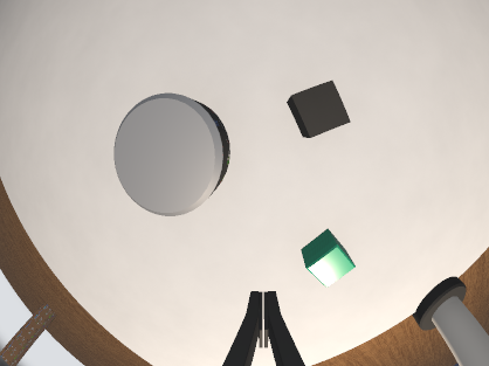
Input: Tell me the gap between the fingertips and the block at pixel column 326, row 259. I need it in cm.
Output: 5.7
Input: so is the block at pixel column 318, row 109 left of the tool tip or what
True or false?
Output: false
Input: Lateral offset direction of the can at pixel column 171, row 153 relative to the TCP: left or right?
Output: left
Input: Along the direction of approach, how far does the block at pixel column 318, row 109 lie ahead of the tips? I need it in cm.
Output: 2.9
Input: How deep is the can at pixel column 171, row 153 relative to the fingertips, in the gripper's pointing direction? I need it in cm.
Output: 2.5
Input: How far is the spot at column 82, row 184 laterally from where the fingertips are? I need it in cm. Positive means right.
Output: -19.1
